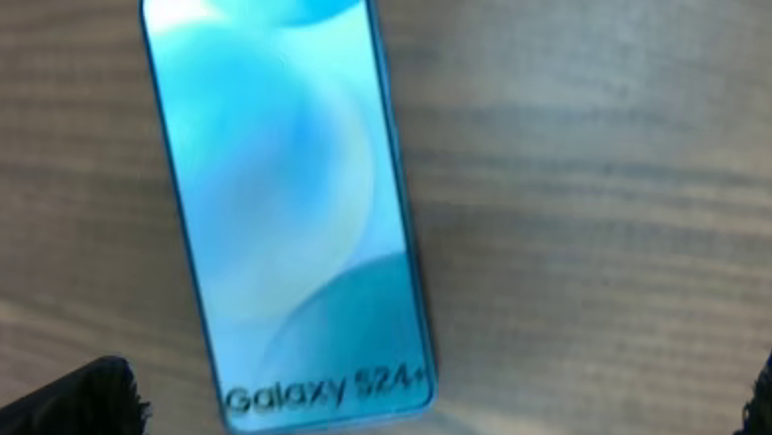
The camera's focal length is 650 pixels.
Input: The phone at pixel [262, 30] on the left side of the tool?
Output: yes
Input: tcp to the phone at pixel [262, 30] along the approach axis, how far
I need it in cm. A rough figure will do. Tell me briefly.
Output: The phone at pixel [262, 30]: 13 cm.
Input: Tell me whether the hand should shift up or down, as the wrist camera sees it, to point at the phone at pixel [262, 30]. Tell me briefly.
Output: The gripper should go up.
